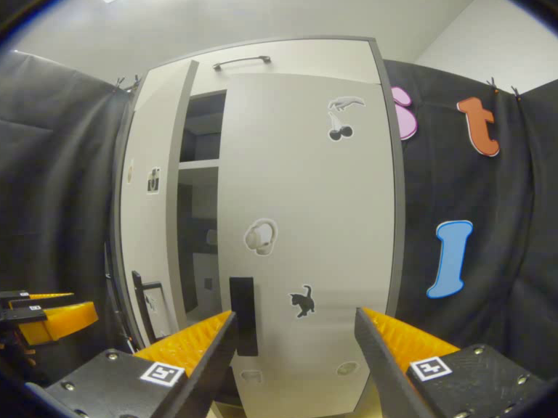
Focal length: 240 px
**Which sits further from the lens, point (364, 153) or point (405, 173)?**
point (405, 173)

**dist point (405, 173) to point (364, 203)? Report lengths in meters. Just the number.**
0.431

**Let me check the distance from point (447, 160) to point (125, 93). Report lengths in meters. Just the number.**
1.197

**which is deeper point (371, 105) or point (125, 93)**
point (125, 93)

